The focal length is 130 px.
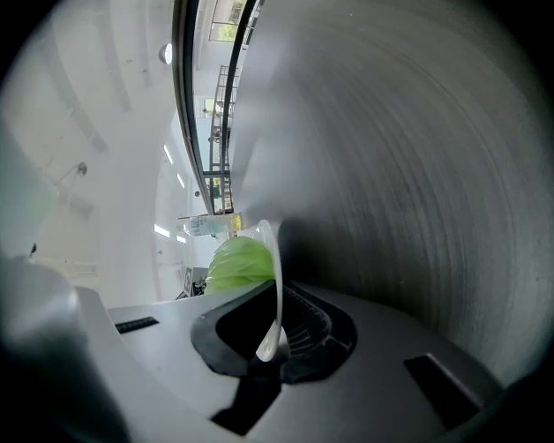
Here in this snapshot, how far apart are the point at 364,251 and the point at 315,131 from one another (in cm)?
8.8

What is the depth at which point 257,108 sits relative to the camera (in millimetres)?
196

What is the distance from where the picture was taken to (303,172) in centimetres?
10.6

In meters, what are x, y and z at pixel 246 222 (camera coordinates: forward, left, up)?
(0.386, 0.090, -0.004)

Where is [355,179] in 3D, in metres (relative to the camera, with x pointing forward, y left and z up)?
(0.064, -0.043, 0.022)

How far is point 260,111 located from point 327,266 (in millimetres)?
242

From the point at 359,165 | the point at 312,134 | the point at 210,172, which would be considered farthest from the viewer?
the point at 210,172

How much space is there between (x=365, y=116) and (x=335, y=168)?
3.4cm

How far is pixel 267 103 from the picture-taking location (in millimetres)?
152

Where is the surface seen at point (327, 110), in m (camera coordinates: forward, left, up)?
(0.070, -0.034, 0.074)

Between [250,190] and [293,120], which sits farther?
[250,190]

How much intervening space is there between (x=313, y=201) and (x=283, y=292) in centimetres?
7.6

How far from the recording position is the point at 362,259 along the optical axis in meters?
0.065

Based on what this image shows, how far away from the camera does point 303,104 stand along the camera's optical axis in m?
0.088

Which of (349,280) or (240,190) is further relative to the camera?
(240,190)

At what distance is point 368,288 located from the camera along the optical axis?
0.202 ft

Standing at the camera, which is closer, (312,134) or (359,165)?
(359,165)

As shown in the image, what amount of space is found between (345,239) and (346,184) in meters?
0.033

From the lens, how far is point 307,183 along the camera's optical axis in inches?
4.10

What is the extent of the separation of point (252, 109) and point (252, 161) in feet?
0.362

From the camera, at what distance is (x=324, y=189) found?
87 mm

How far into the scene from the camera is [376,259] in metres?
0.057

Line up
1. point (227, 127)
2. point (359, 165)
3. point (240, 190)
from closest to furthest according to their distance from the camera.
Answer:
1. point (359, 165)
2. point (240, 190)
3. point (227, 127)
